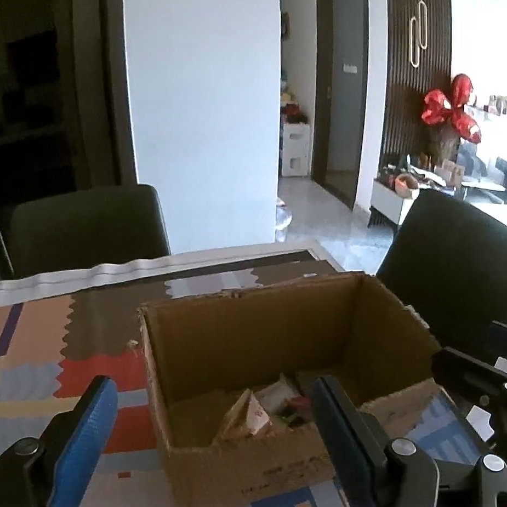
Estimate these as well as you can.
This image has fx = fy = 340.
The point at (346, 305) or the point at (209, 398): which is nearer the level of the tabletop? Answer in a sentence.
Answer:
The point at (209, 398) is lower.
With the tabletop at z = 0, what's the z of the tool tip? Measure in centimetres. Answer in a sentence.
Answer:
The tips are 22.7 centimeters up.
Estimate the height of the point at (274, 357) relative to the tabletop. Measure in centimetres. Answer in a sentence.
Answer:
It's 5.7 centimeters up.
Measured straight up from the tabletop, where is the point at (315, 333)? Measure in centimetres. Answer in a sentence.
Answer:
Its height is 8.2 centimeters.
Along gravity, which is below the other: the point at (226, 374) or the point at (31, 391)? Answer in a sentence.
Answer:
It's the point at (31, 391).
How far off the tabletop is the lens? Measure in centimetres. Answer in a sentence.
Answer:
The camera is at 33.2 centimeters.
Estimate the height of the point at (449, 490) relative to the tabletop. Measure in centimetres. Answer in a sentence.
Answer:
It's 25.6 centimeters up.
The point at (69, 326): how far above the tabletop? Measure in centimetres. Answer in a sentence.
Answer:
It's 0.0 centimeters up.
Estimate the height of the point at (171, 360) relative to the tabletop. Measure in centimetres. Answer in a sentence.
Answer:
It's 8.3 centimeters up.
